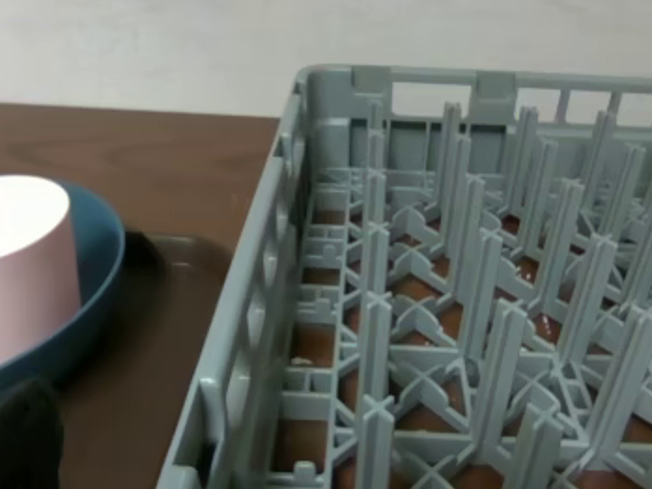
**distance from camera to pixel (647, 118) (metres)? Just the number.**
0.492

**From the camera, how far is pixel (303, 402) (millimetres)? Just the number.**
300

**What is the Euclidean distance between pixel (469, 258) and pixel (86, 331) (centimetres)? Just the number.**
22.0

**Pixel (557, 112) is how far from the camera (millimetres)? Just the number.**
439

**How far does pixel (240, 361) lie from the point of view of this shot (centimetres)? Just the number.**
22.5

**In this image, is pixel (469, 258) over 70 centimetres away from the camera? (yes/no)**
no

